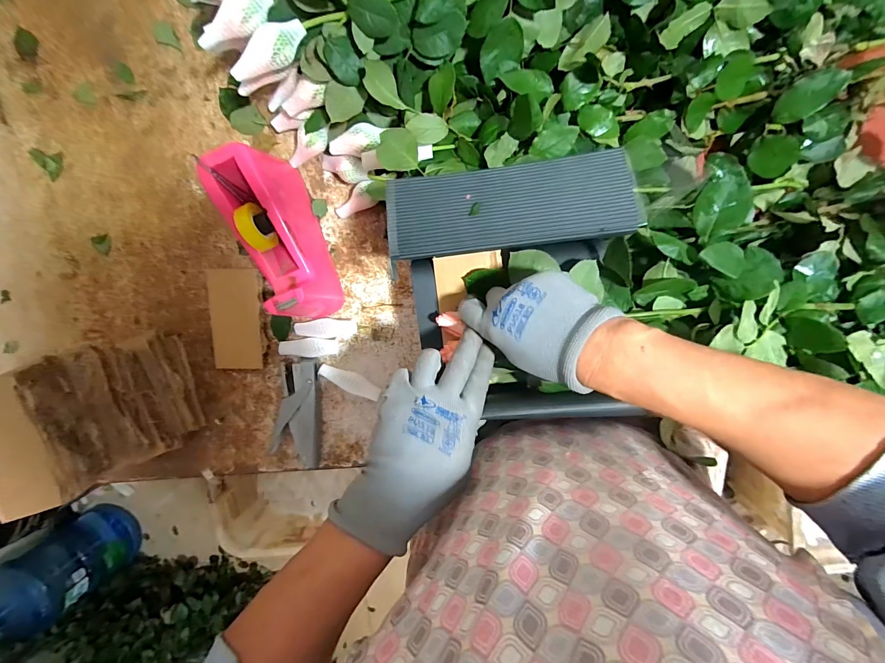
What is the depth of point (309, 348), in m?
0.522
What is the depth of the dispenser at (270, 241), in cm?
45.6
